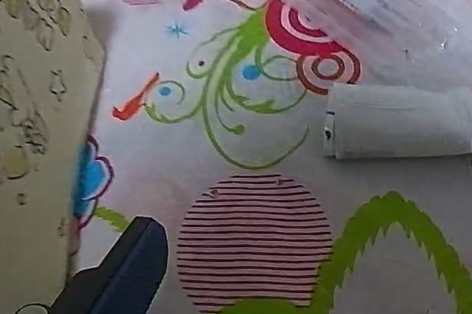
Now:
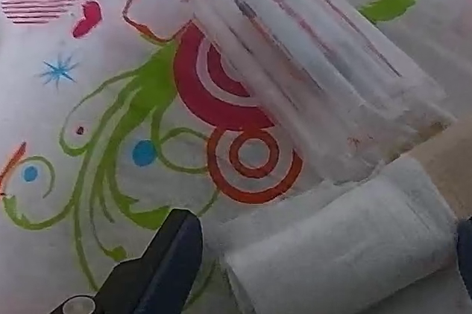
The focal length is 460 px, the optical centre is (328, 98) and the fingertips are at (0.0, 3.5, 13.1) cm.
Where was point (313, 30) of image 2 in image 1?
out of view
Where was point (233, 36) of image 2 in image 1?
[308, 2]
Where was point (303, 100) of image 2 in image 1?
[365, 33]
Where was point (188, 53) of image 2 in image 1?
[274, 14]
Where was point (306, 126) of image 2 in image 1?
[370, 47]
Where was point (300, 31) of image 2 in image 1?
out of view
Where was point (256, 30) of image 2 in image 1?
out of view
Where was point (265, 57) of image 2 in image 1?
[334, 12]
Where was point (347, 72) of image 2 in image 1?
[399, 14]
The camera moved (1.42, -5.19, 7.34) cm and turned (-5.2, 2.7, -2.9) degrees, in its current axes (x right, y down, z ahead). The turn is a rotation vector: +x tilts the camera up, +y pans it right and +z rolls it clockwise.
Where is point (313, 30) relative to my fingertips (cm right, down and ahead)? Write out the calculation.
Match in image 1: out of view, so can't triangulate
Depth ≈ 14.5 cm
Right of the camera = (x - centre x) * depth / focal length = (313 - 328) * 14.5 / 460 = -0.5 cm
Down from the camera = (y - centre y) * depth / focal length = (30 - 98) * 14.5 / 460 = -2.1 cm
Offset = (right, down, depth) - fingertips = (-0.5, -2.1, 14.5) - (0.0, 3.5, 13.1) = (-0.5, -5.6, 1.4) cm
Between the fingers? no
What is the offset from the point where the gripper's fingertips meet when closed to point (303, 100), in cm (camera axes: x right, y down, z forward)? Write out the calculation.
Match in image 1: (365, 33)
Lens distortion: small
Without the rotation = (365, 33) rotated by (5.2, -2.7, 2.9) degrees = (348, -9)
Shift in y = -9 - 100 = -109 px
Pixels from centre = -9 - 98 = -107 px
Depth = (focal length * move down - pixels from centre * move ahead) / shift = (460 * (-5.19) - (-107) * 7.34) / (-109) = (-2387.4 - (-785.38)) / (-109) = -1602.02 / (-109) = 14.7 cm
Right of the camera = (x - centre x) * depth / focal length = (303 - 328) * 14.7 / 460 = -0.8 cm
Down from the camera = (y - centre y) * depth / focal length = (100 - 98) * 14.7 / 460 = 0.1 cm
Offset = (right, down, depth) - fingertips = (-0.8, 0.1, 14.7) - (0.0, 3.5, 13.1) = (-0.8, -3.4, 1.6) cm
Between the fingers? no
